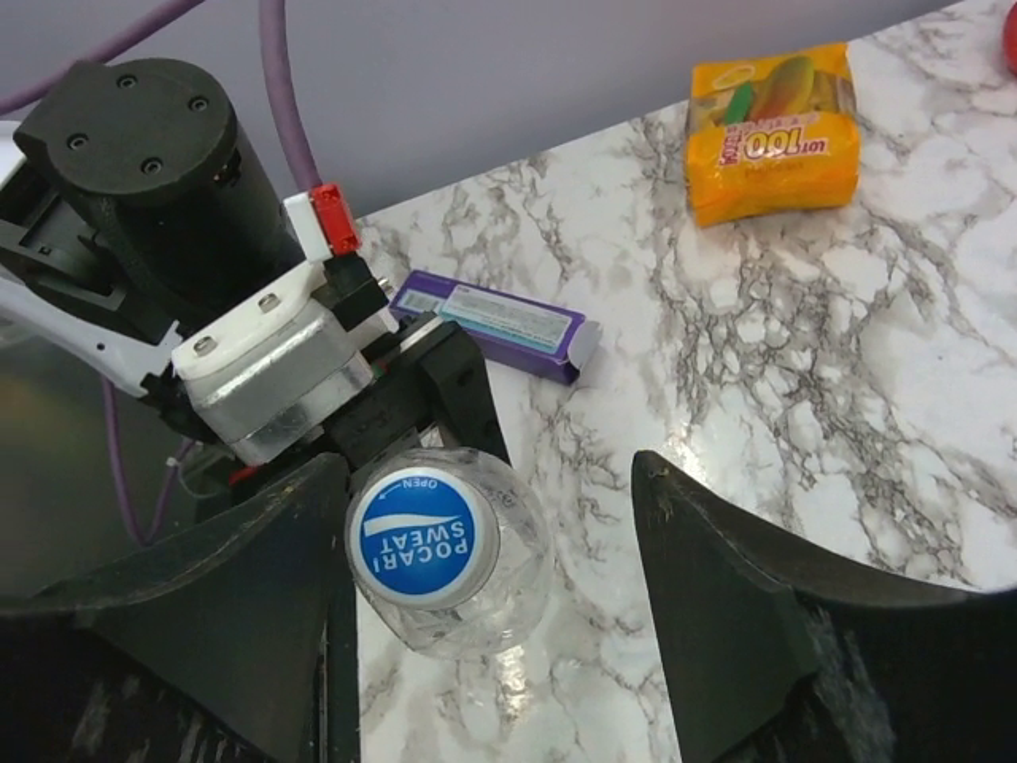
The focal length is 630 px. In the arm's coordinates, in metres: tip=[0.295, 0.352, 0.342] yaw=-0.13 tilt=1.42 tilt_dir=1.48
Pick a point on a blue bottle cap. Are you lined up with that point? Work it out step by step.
Blue bottle cap: at (421, 531)
Going straight down, the gripper lands at: (632, 653)
Error right in the image: about -0.010 m
Error up in the image: about -0.019 m, ignoring height (the point only appears above the landing spot because of the viewpoint)
Image right, in the arm's axes = (cos(yaw), sin(yaw)) = (cos(-0.13), sin(-0.13)) = (0.992, -0.130)
Image up, in the arm's axes = (-sin(yaw), cos(yaw)) = (0.130, 0.992)
Move = error right * image right + error up * image up = -0.010 * (0.992, -0.130) + (-0.019) * (0.130, 0.992) = (-0.012, -0.018) m
New position = tip + move = (0.295, 0.352) + (-0.012, -0.018) = (0.283, 0.334) m
Length of the move = sqrt((-0.012)^2 + (-0.018)^2) = 0.022 m
Lined up (within 0.02 m)? 0.022 >= 0.02, so no
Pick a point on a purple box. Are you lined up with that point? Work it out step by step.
Purple box: at (545, 340)
Going straight down, the gripper lands at: (632, 653)
Error right in the image: about -0.041 m
Error up in the image: about 0.233 m
Image right, in the arm's axes = (cos(yaw), sin(yaw)) = (cos(-0.13), sin(-0.13)) = (0.992, -0.130)
Image up, in the arm's axes = (-sin(yaw), cos(yaw)) = (0.130, 0.992)
Move = error right * image right + error up * image up = -0.041 * (0.992, -0.130) + 0.233 * (0.130, 0.992) = (-0.010, 0.236) m
New position = tip + move = (0.295, 0.352) + (-0.010, 0.236) = (0.285, 0.588) m
Length of the move = sqrt((-0.010)^2 + 0.236^2) = 0.236 m
Lined up (within 0.02 m)? 0.236 >= 0.02, so no
